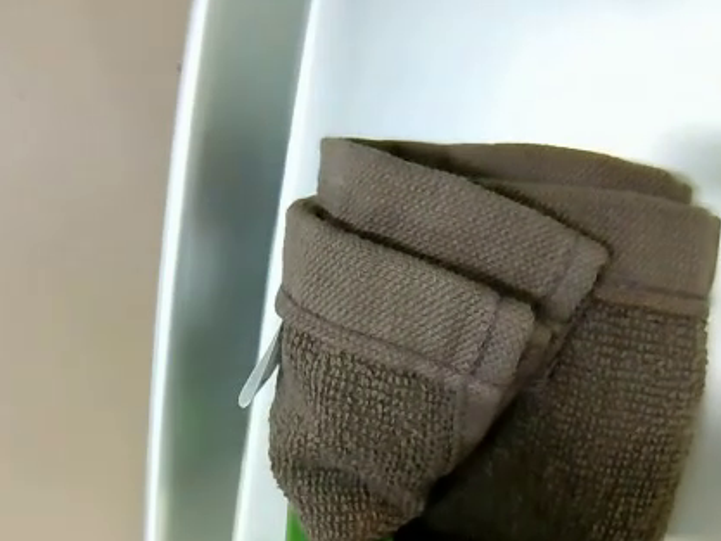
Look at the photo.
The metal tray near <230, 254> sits 0.15 m from the camera.
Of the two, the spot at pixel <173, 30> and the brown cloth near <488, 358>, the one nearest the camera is the brown cloth near <488, 358>.
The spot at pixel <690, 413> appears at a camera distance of 0.11 m.
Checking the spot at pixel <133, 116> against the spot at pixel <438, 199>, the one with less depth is the spot at pixel <438, 199>.
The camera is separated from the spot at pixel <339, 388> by 0.11 m.
